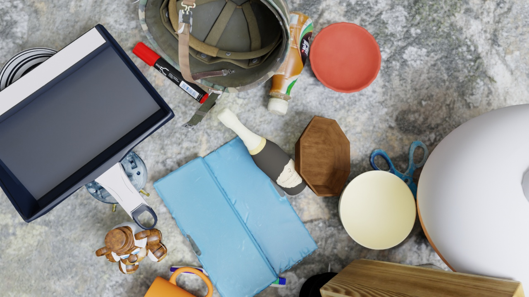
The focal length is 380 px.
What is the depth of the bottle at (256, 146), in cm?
57.0
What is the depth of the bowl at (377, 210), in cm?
60.5
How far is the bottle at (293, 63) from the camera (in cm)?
62.4
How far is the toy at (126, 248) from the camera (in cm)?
55.3
